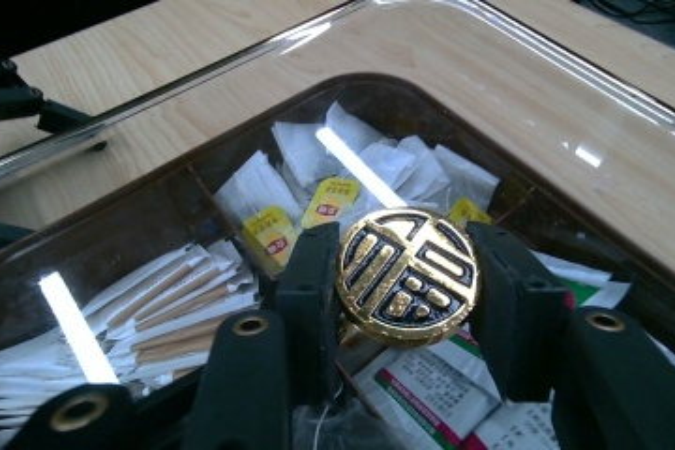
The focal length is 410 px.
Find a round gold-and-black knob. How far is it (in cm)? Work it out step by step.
Pixel: (405, 265)
Edges: (341, 271), (477, 279)
Apparent span = √((477 - 341)² + (279 - 271)²) = 136 px
True span ≈ 2.9 cm
Distance from the camera = focal length × true span / apparent span = 410 × 2.9 / 136 = 8.7 cm
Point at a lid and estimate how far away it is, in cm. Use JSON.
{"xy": [552, 122], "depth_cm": 30.1}
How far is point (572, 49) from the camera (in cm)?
34.8
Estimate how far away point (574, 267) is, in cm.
19.1
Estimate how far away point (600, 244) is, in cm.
18.2
